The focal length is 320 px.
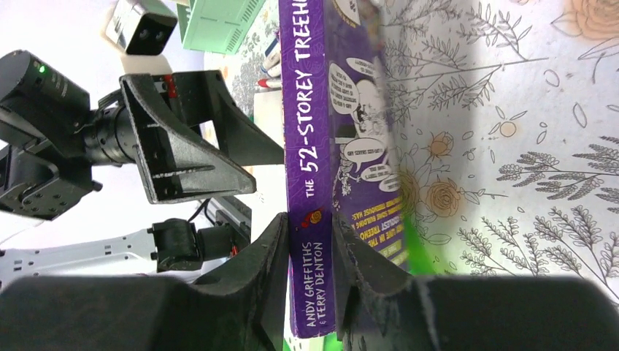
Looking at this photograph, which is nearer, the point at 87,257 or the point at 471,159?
the point at 471,159

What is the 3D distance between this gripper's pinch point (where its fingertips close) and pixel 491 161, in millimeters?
127

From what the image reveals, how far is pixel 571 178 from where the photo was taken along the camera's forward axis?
6.45 inches

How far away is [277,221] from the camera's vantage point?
0.412ft

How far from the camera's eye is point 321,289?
0.14m

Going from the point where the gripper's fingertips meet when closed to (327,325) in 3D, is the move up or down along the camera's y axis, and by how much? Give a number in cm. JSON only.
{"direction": "down", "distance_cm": 5.0}

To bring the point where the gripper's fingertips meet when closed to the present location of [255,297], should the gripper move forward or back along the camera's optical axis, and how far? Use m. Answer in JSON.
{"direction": "back", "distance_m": 0.083}

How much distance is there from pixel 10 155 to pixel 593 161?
44.9cm

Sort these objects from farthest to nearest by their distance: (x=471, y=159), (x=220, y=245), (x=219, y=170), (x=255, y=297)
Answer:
(x=220, y=245) → (x=219, y=170) → (x=471, y=159) → (x=255, y=297)

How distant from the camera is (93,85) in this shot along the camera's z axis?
0.70 meters

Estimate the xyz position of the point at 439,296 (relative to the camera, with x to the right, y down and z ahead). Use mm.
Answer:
(14, 13, 34)

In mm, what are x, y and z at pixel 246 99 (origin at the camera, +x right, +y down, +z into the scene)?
(-111, -134, 528)

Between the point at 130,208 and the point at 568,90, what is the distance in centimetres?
87.6

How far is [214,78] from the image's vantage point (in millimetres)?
319

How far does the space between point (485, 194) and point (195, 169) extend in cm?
20.7

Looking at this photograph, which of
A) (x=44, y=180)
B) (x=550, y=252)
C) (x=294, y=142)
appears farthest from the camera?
(x=44, y=180)

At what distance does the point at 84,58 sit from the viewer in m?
0.68

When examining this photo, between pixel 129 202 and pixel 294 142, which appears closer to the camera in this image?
pixel 294 142

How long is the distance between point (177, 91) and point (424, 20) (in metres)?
0.21

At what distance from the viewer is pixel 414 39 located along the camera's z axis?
0.24 metres

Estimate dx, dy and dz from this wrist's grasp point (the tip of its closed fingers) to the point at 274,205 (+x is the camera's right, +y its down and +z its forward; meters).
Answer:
(-0.053, 0.019, 0.292)

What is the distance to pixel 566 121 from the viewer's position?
6.46 inches

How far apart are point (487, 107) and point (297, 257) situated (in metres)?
0.15

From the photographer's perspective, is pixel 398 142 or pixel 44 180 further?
pixel 44 180

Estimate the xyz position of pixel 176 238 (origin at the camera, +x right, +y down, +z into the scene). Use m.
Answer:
(-0.237, 0.102, 0.547)

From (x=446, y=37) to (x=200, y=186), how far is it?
213 millimetres

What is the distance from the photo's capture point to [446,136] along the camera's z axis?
224 millimetres
